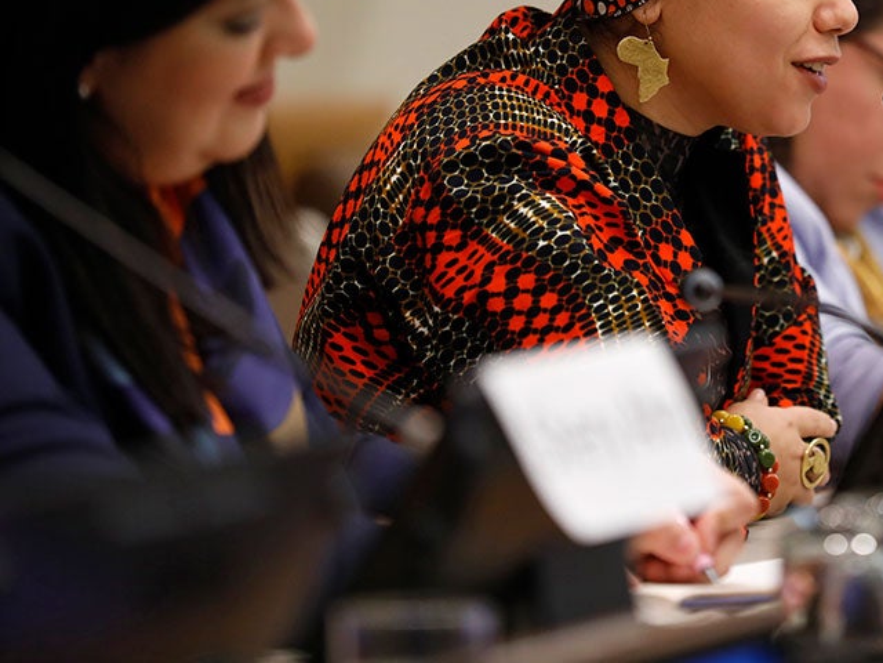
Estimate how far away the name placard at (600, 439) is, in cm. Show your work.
Edges: (563, 344), (654, 528)
Real span: about 10.6 cm
Span in the image = sqrt((654 - 563)^2 + (528 - 344)^2) = 205 px
Focal length: about 8600 px
Distance from the camera = focal length * real span / span in the image = 8600 * 10.6 / 205 = 444.7 cm
